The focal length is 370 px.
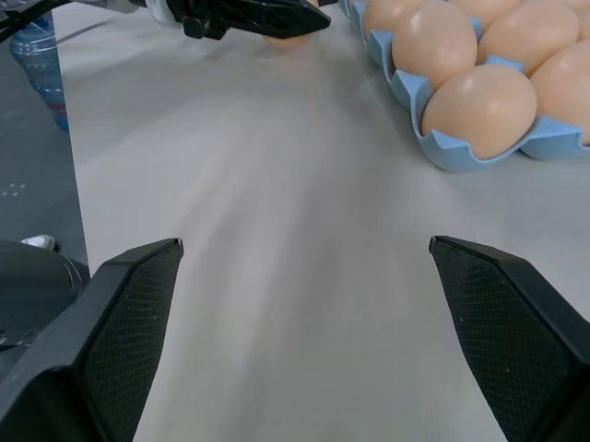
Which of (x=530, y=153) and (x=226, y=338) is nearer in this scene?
(x=226, y=338)

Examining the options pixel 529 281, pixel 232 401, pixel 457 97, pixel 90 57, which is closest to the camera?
pixel 529 281

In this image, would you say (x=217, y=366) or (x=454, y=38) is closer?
(x=217, y=366)

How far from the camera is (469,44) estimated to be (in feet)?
0.599

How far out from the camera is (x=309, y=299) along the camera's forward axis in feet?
0.464

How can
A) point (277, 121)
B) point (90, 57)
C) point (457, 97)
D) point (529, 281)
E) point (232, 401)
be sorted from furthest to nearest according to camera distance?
point (90, 57) > point (277, 121) > point (457, 97) > point (232, 401) > point (529, 281)

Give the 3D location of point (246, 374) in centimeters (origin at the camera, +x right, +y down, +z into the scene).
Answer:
(-1.5, 5.2, 12.3)

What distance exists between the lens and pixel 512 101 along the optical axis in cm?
15.3

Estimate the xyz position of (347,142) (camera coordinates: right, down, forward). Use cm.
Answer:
(3.2, -4.4, 20.4)

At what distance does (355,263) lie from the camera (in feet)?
0.493

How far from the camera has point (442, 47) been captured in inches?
7.16

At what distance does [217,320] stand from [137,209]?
0.079 meters

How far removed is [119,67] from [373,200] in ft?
0.771

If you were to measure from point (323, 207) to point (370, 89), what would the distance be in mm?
107

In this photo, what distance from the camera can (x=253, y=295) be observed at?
145mm

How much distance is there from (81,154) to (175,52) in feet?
0.423

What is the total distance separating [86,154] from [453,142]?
20.1 centimetres

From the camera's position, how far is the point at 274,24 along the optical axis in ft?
0.768

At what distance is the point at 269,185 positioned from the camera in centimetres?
18.6

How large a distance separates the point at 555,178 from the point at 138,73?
27.8cm

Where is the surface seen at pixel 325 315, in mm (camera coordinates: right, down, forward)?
(13, 35, 136)

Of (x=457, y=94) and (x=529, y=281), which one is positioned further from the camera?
(x=457, y=94)

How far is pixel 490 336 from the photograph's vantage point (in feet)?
0.244
